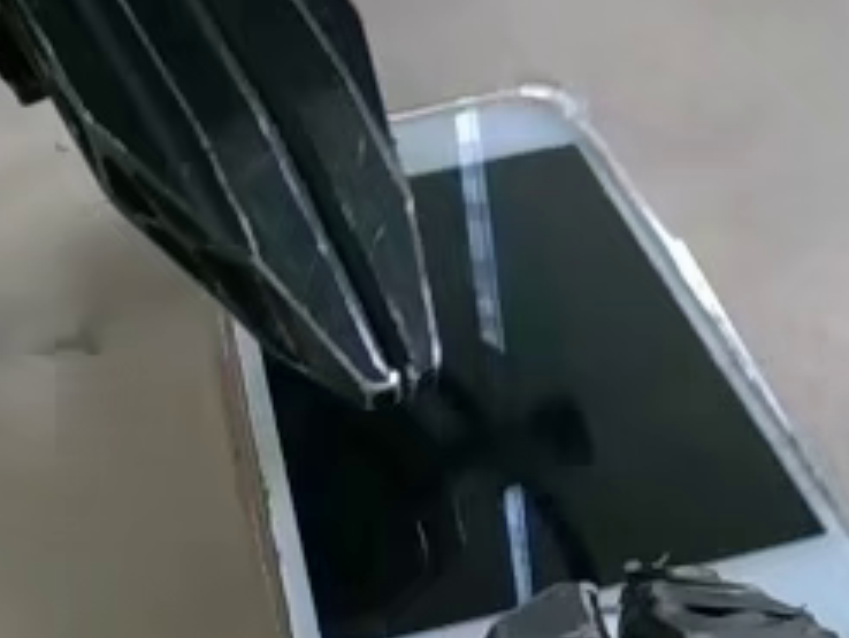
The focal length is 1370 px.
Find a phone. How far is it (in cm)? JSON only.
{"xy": [602, 432], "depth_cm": 15.7}
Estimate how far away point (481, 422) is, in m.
0.158
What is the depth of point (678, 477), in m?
0.152
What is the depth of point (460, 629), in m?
0.138
